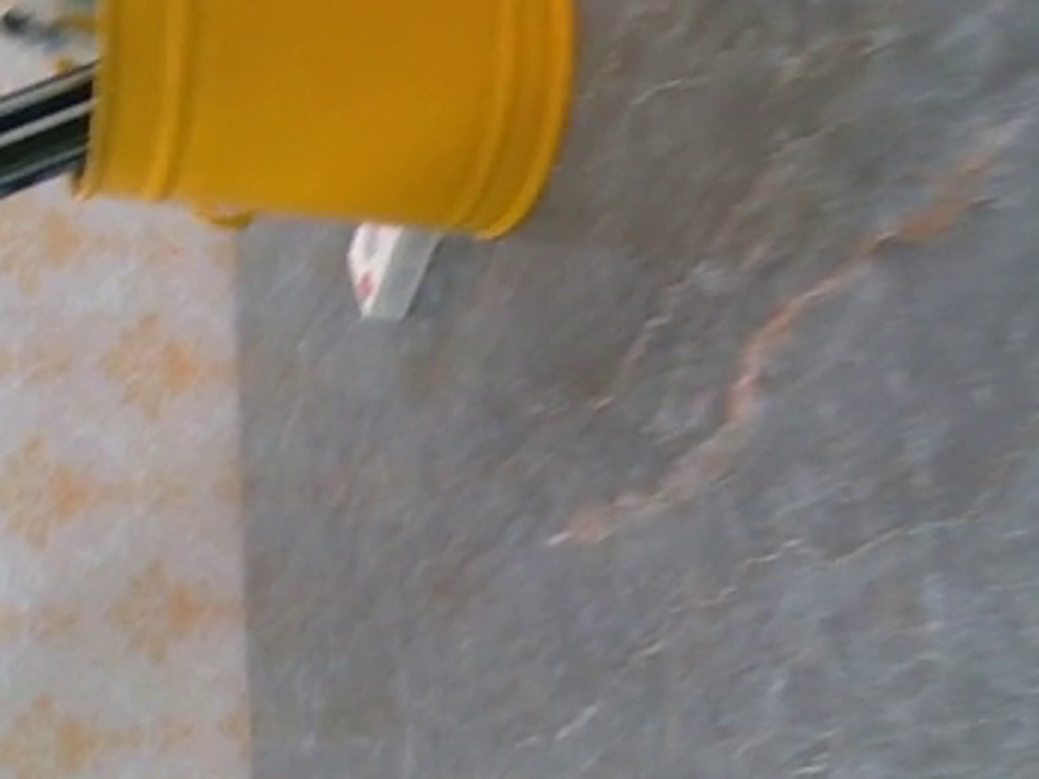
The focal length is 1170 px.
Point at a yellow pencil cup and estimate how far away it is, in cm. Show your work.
Position in the image: (335, 43)
Opposite edges: (100, 4), (571, 40)
Size in the image = √((571 − 100)² + (40 − 4)²) = 472 px
True size ≈ 11.4 cm
Depth = focal length × true size / size in the image = 1170 × 11.4 / 472 = 28.3 cm
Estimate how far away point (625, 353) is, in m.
0.293
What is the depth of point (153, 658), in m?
0.684
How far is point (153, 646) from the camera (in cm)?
68.3
